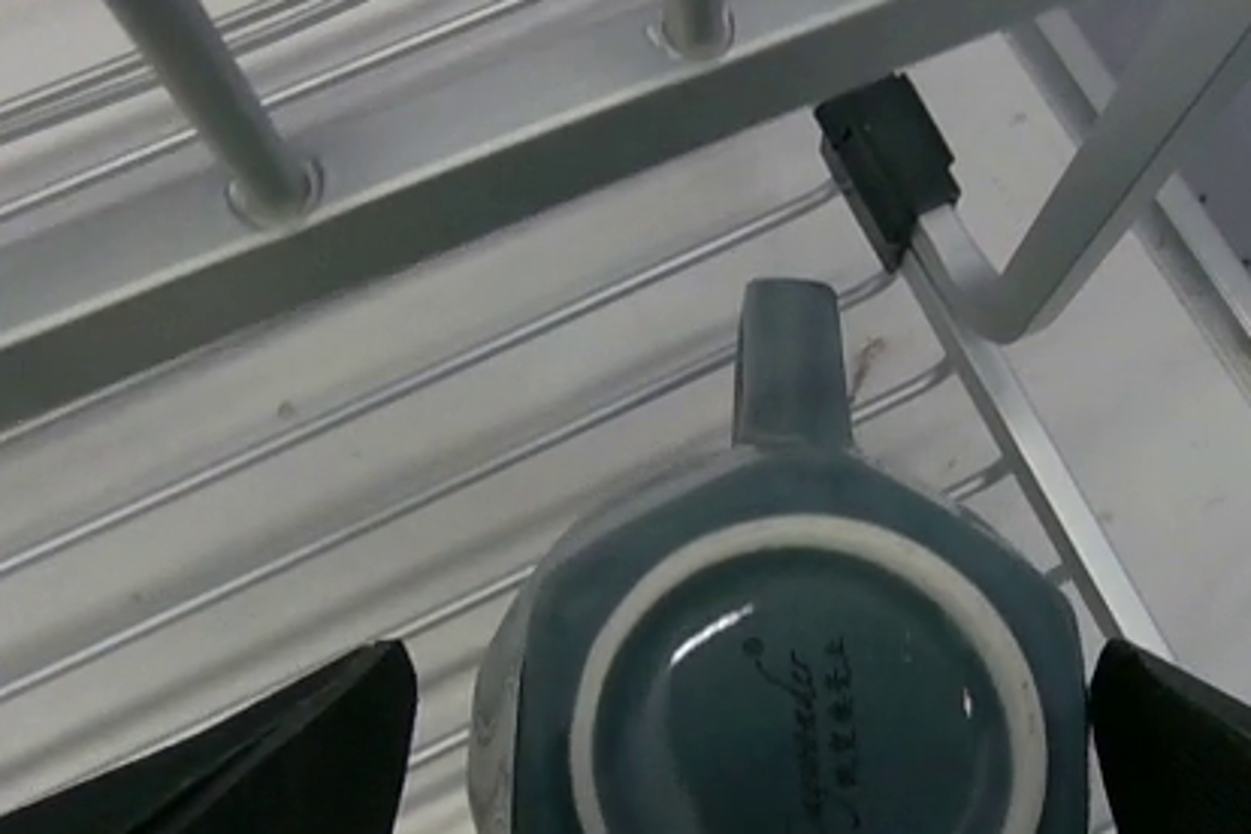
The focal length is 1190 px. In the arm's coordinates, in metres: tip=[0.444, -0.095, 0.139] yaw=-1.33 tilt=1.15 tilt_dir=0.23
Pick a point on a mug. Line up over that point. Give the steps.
Mug: at (781, 711)
Going straight down, the gripper lands at: (744, 654)
Gap right in the picture ≈ 0.004 m
Gap up in the picture ≈ -0.010 m
Picture right, in the arm's axes = (cos(yaw), sin(yaw)) = (cos(-1.33), sin(-1.33)) = (0.238, -0.971)
Picture up, in the arm's axes = (-sin(yaw), cos(yaw)) = (0.971, 0.238)
Move = gap right × picture right + gap up × picture up = 0.004 × (0.238, -0.971) + (-0.010) × (0.971, 0.238) = (-0.009, -0.006) m
Target = tip + move = (0.444, -0.095) + (-0.009, -0.006) = (0.435, -0.101) m
Length of the move = √((-0.009)² + (-0.006)²) = 0.011 m
Lined up already (within 0.02 m)? 0.011 < 0.02, so yes
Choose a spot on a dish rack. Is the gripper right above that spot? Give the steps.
Dish rack: at (149, 430)
Going straight down, the gripper lands at: (744, 654)
Gap right in the picture ≈ -0.141 m
Gap up in the picture ≈ 0.073 m
Picture right, in the arm's axes = (cos(yaw), sin(yaw)) = (cos(-1.33), sin(-1.33)) = (0.238, -0.971)
Picture up, in the arm's axes = (-sin(yaw), cos(yaw)) = (0.971, 0.238)
Move = gap right × picture right + gap up × picture up = -0.141 × (0.238, -0.971) + 0.073 × (0.971, 0.238) = (0.037, 0.154) m
Target = tip + move = (0.444, -0.095) + (0.037, 0.154) = (0.481, 0.059) m
Length of the move = √(0.037² + 0.154²) = 0.158 m
Lined up (within 0.02 m)? 0.158 ≥ 0.02, so no
